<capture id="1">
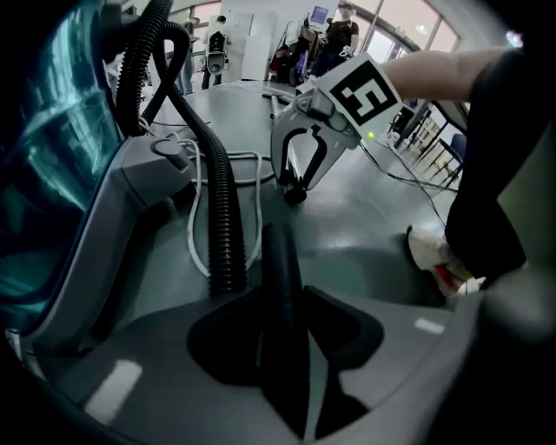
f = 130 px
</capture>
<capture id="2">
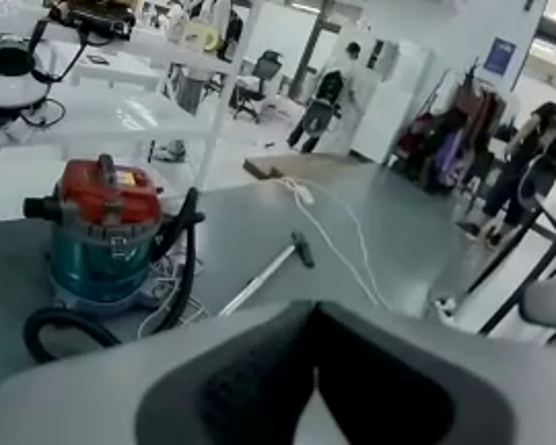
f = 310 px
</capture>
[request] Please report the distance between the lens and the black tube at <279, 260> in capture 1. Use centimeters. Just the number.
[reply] 10
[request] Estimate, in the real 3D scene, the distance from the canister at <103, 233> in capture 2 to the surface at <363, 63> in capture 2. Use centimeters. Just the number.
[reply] 368
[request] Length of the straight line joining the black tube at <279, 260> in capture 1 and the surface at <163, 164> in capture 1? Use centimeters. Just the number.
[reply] 14
